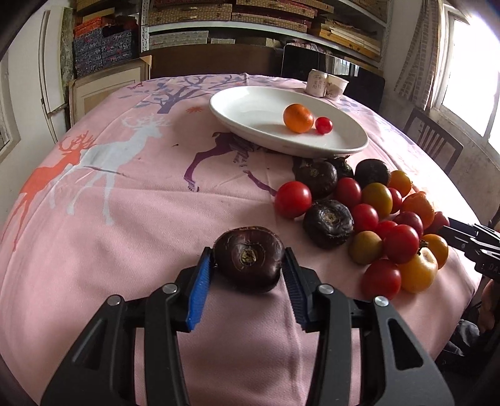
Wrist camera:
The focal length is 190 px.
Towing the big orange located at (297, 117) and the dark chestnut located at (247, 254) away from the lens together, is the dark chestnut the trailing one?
yes
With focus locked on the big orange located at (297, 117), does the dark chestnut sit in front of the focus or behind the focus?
in front of the focus
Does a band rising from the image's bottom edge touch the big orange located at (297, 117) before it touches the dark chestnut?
no
